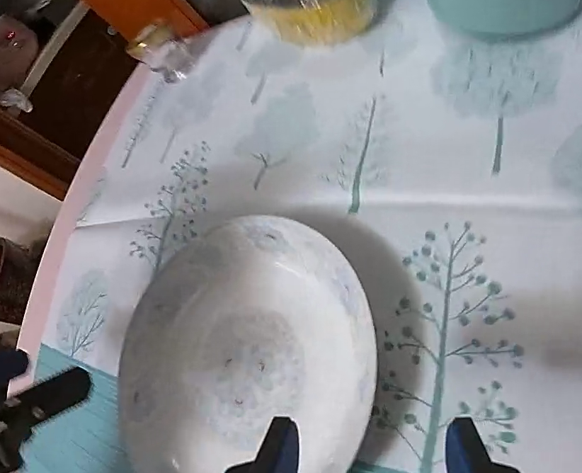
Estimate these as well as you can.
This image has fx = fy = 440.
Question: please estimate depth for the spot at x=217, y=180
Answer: 33.2 centimeters from the camera.

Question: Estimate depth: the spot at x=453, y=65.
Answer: Looks like 26.5 centimeters.

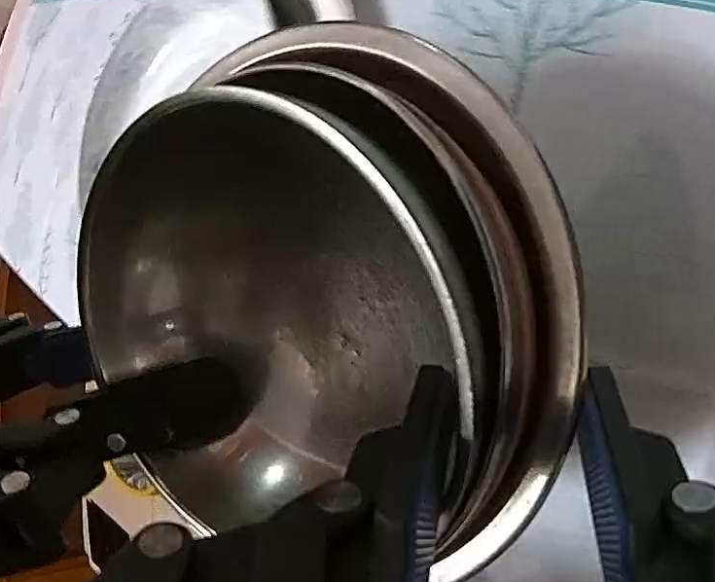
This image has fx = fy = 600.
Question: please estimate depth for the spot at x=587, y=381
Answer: 10.9 centimeters from the camera.

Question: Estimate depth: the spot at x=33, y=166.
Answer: Looks like 48.7 centimeters.

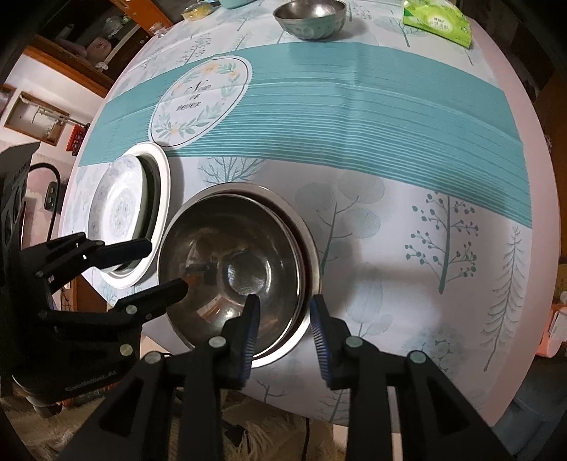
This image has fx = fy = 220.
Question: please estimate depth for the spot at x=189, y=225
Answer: 15.9 centimeters from the camera.

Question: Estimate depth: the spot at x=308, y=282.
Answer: Looks like 14.0 centimeters.

